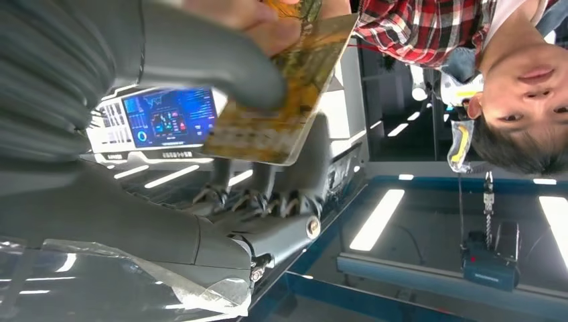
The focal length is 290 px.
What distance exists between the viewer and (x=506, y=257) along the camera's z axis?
172.2cm

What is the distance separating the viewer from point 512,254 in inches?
67.57

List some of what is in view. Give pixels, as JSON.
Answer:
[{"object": "golden patterned room key card", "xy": [280, 114]}]

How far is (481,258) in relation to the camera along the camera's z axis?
1.782 meters
